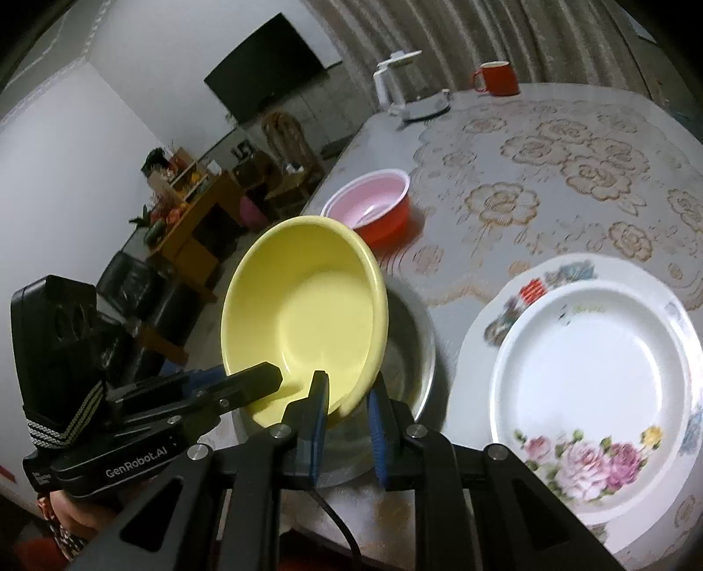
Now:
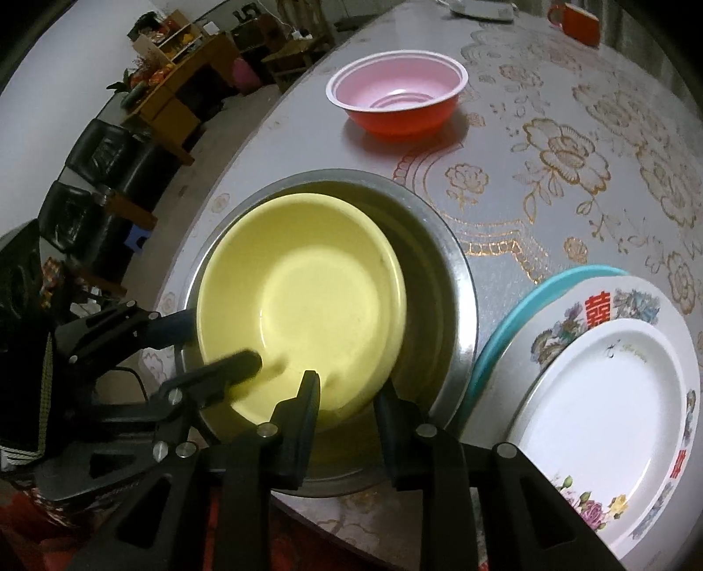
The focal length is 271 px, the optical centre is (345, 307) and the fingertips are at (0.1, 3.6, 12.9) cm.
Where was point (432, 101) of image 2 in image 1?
[388, 210]
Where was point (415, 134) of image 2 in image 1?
[386, 237]
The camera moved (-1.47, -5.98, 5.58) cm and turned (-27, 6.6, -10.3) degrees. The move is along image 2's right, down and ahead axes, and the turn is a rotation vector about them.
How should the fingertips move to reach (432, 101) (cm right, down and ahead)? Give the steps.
Match in image 1: (388, 210)
Lens distortion: too large to triangulate
Depth ≈ 13.3 cm
Right of the camera ≈ 5.7 cm
Down from the camera ≈ -13.6 cm
Offset = (right, down, depth) − fingertips = (5.7, -13.6, 13.3) − (0.1, 3.6, 12.9) = (5.6, -17.2, 0.4) cm
Between the fingers? no
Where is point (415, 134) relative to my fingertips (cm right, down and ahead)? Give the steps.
Match in image 1: (386, 237)
Lens distortion: too large to triangulate
Depth ≈ 17.7 cm
Right of the camera ≈ 5.5 cm
Down from the camera ≈ -13.6 cm
Offset = (right, down, depth) − fingertips = (5.5, -13.6, 17.7) − (0.1, 3.6, 12.9) = (5.4, -17.2, 4.8) cm
Between the fingers? no
